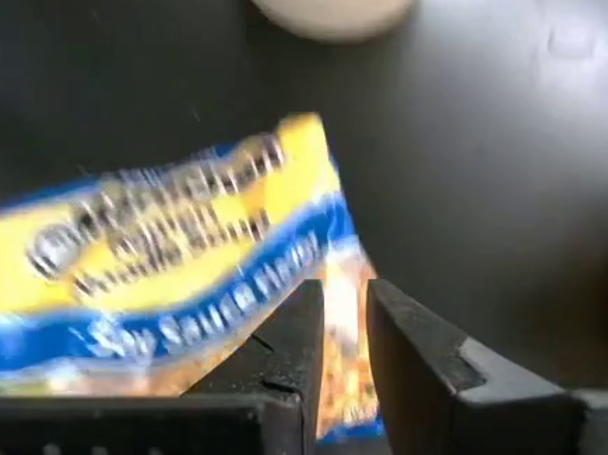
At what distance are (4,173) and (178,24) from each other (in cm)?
10.3

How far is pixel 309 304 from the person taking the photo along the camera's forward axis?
0.293 feet

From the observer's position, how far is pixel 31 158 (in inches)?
7.73

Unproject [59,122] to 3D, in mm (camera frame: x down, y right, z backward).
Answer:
(-46, -108, -202)

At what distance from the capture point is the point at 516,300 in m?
0.194

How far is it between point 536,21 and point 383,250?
15.2 centimetres

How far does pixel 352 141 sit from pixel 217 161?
68 millimetres

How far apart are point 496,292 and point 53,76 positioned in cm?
21.9

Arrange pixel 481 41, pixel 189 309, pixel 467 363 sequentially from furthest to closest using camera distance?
pixel 481 41 > pixel 189 309 > pixel 467 363

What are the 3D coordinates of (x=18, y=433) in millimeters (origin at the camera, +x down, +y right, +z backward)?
(16, -22, -35)

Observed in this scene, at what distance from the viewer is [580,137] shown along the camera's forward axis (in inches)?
8.62

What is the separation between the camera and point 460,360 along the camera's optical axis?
0.067m

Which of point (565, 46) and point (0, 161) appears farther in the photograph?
point (565, 46)

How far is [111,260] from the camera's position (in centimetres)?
15.5

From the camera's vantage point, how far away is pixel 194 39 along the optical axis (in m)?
0.219

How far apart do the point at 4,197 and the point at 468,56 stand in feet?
0.729

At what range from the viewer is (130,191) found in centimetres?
16.7

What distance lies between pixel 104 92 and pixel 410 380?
0.628ft

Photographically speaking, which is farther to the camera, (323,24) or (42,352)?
(323,24)

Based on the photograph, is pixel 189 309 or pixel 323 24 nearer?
pixel 189 309

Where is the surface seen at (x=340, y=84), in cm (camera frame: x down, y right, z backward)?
(-6.8, 1.7, -21.7)

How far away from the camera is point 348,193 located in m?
0.202

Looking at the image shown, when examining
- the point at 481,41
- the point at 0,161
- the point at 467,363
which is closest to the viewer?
the point at 467,363
